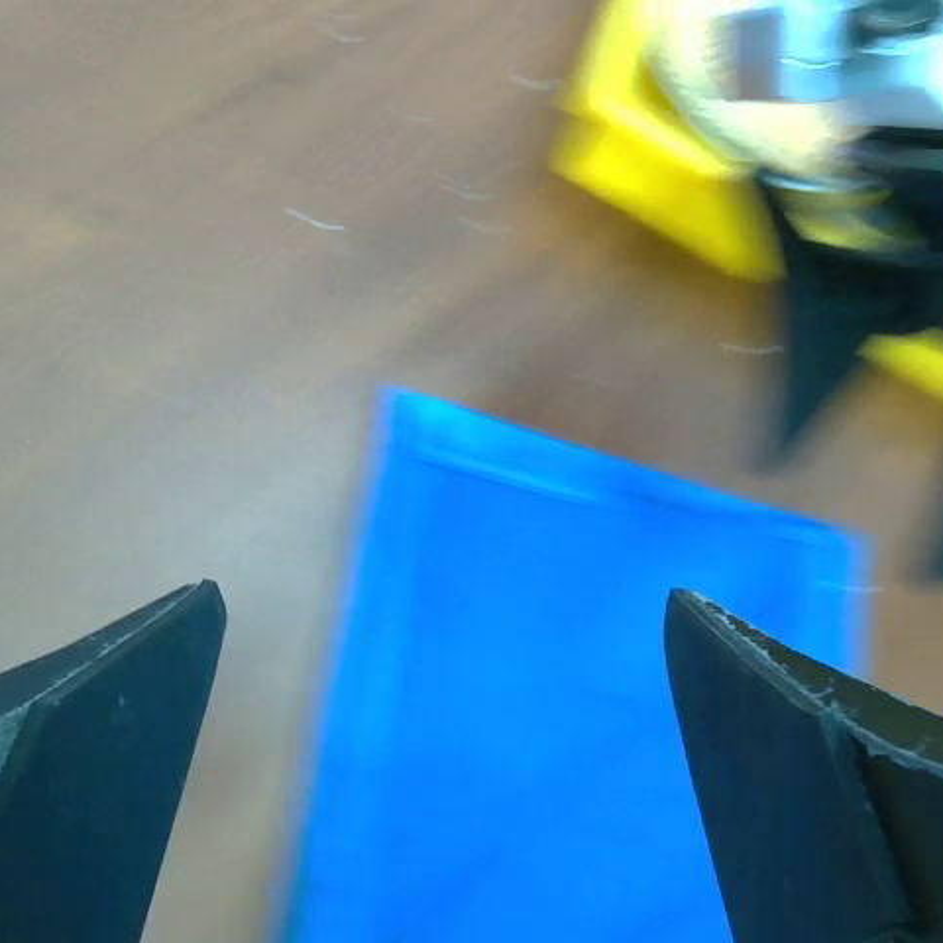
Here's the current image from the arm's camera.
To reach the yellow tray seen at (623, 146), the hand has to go right.
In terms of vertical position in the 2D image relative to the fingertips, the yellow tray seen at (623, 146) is further up.
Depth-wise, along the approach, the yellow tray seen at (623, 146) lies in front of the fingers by 30.9 cm.
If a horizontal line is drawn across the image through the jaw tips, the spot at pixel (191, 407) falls above it.
